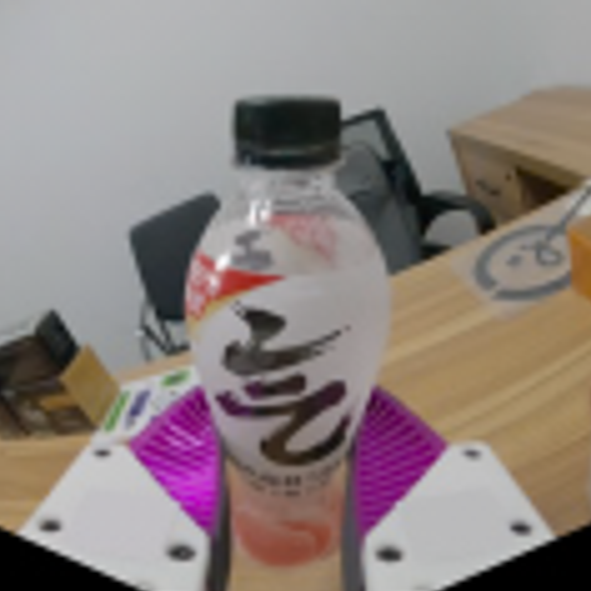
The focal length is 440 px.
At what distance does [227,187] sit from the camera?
5.352 ft

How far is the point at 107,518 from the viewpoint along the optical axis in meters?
0.078

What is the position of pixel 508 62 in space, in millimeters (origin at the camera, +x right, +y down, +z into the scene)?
(837, -858, 1369)

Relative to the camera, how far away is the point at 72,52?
136.5cm

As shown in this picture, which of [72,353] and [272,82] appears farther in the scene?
[272,82]

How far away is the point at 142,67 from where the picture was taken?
4.651 feet

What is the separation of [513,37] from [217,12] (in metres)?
1.110

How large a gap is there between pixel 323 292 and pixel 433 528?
56 mm

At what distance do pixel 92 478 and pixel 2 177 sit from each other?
78.33 inches

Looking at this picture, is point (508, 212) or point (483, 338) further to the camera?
point (508, 212)

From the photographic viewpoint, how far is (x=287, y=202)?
9.3 cm

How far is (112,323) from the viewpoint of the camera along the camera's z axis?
6.097 feet

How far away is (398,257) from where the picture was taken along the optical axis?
1.116m

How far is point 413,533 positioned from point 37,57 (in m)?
1.938

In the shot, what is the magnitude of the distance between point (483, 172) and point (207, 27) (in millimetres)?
1102

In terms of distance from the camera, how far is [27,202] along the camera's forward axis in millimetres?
1614

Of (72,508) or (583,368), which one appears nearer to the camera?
(72,508)

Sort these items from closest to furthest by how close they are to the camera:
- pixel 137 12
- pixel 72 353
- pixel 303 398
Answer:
pixel 303 398, pixel 72 353, pixel 137 12

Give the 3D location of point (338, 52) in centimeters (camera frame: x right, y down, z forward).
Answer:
(16.1, -88.3, 142.9)

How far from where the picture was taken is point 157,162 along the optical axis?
1578 millimetres

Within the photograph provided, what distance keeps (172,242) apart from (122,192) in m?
0.385

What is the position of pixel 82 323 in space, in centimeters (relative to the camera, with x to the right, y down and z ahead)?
(-97.3, 16.1, 185.7)

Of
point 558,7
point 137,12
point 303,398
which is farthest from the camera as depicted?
point 137,12
